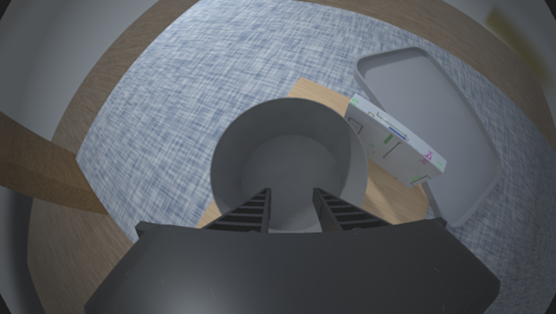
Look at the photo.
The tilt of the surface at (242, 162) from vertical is 14 degrees.
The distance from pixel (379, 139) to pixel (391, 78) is 16.5 centimeters.
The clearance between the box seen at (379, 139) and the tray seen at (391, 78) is 0.9 centimeters.
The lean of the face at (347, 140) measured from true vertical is 11 degrees.
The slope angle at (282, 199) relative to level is 0 degrees.
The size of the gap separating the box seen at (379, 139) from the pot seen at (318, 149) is 1.2 centimeters.
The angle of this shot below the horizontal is 69 degrees.
